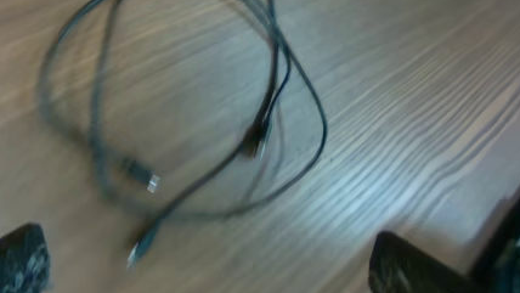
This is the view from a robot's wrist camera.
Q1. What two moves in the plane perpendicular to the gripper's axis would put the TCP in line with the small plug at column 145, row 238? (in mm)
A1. 44 mm left, then 115 mm down

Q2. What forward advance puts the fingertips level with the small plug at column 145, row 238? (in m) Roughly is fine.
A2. 0.12 m

